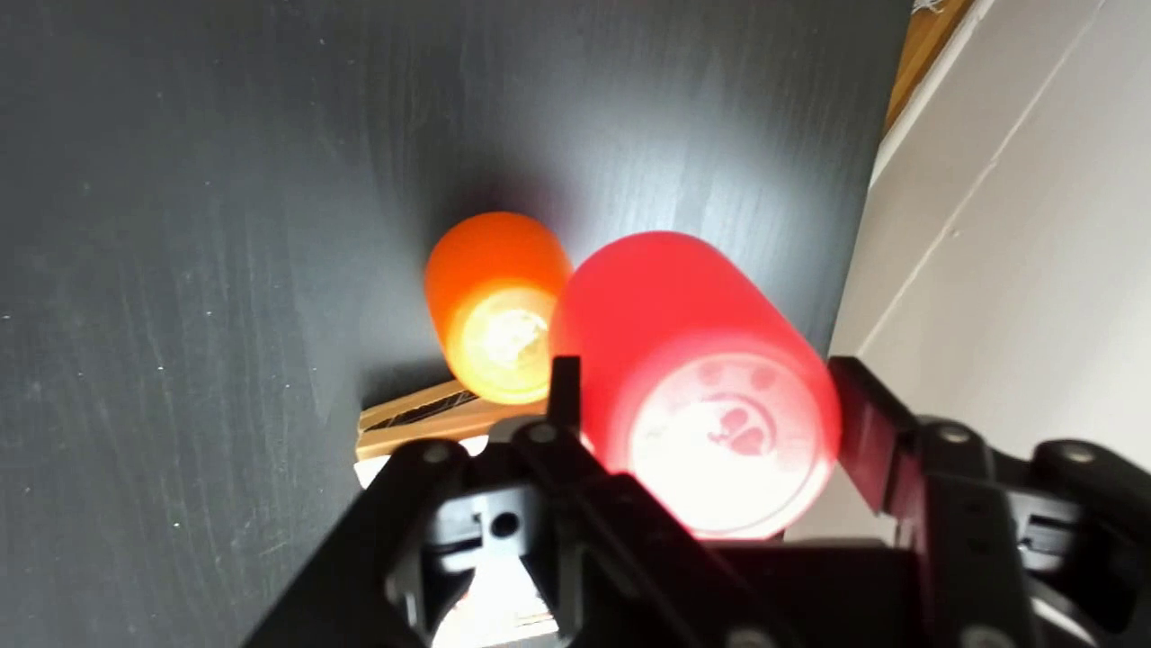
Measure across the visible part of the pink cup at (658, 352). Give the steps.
True size ≈ 9.6 cm
Endpoints: (578, 266), (806, 511)
Size in pixels = √((806 − 578)² + (511 − 266)²) = 335 px
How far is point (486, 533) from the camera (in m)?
0.116
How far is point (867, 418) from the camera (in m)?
0.140
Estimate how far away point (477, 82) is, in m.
0.304
